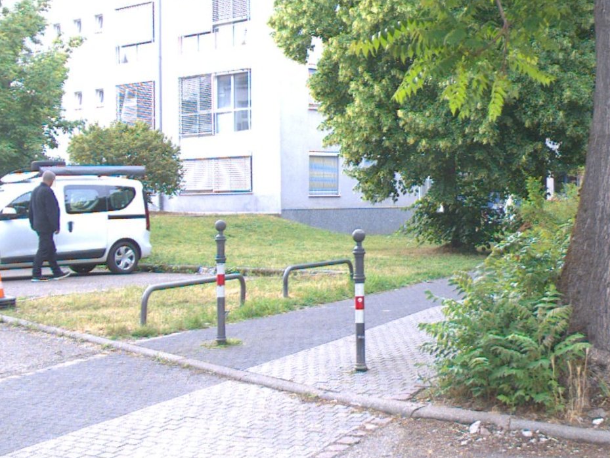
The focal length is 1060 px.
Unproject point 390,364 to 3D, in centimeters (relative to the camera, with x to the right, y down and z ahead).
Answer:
(69, 104, 859)

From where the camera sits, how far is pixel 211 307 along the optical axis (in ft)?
41.1

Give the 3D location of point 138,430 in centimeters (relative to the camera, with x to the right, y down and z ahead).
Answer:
(-102, 119, 682)

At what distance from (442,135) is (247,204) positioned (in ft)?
61.9

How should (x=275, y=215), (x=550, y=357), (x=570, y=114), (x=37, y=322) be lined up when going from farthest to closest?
(x=275, y=215) > (x=570, y=114) > (x=37, y=322) > (x=550, y=357)

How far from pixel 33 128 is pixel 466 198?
479 inches

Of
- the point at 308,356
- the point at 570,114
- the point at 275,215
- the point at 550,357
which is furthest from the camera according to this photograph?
the point at 275,215

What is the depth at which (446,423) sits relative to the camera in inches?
303

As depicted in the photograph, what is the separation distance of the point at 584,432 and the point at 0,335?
23.0 feet

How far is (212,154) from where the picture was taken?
41.2m

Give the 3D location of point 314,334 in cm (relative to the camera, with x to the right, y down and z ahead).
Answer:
(10, 98, 1049)

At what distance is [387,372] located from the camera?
8260 mm

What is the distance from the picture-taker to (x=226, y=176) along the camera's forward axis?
40.7 m

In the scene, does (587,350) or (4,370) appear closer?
(587,350)

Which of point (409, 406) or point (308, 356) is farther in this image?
point (308, 356)

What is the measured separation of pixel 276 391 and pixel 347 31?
1754cm

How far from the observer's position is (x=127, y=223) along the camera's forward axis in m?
20.4

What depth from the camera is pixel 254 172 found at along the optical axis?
130 feet

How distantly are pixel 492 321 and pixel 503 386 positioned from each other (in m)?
0.42

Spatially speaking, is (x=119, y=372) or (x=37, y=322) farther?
(x=37, y=322)

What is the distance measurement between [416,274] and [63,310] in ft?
21.3

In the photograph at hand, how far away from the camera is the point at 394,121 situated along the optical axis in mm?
22370

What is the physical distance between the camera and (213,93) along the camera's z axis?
41111 millimetres
